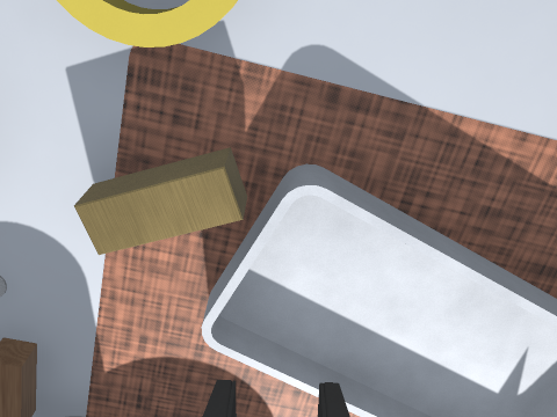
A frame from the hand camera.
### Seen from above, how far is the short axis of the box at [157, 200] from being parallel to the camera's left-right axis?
about 71°

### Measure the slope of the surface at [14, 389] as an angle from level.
about 1°

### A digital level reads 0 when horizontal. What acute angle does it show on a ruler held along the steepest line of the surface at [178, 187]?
about 1°

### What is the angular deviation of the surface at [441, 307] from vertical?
about 90°

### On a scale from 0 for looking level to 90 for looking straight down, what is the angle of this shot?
about 64°

